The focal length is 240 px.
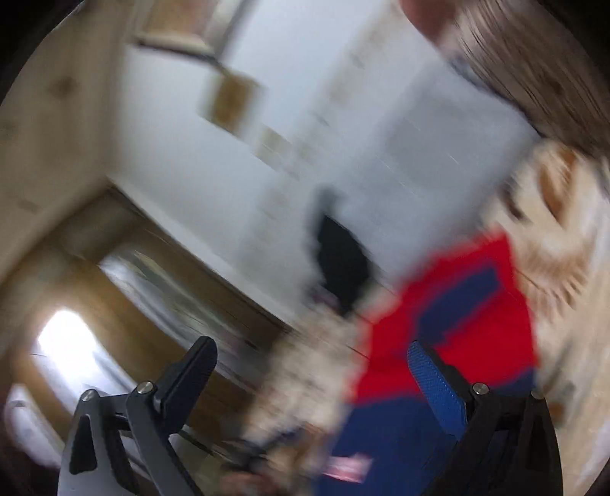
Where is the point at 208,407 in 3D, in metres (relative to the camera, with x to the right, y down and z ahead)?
(-0.613, 0.844, 1.147)

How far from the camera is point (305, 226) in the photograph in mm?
1182

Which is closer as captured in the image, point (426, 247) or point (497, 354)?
point (497, 354)

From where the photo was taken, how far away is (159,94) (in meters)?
0.961

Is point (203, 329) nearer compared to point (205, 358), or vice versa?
point (205, 358)

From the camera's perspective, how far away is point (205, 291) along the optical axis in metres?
1.551

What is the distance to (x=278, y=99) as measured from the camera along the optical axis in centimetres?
82.1

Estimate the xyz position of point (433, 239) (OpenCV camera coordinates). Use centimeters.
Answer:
(27.4, -6.5, 46.5)

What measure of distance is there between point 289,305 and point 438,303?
1345 mm

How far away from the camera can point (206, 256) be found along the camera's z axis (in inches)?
64.94

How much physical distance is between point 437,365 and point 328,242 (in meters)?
0.865

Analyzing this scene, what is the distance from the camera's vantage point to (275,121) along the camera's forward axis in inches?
35.11

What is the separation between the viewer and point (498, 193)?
34.8 centimetres

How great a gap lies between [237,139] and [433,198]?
38.77 inches

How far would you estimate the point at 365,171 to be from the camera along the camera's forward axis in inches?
23.83

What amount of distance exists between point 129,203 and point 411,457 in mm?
2391

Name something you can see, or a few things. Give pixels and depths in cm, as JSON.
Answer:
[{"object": "garment", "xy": [458, 305], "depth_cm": 34.0}]

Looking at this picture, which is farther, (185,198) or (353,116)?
(185,198)
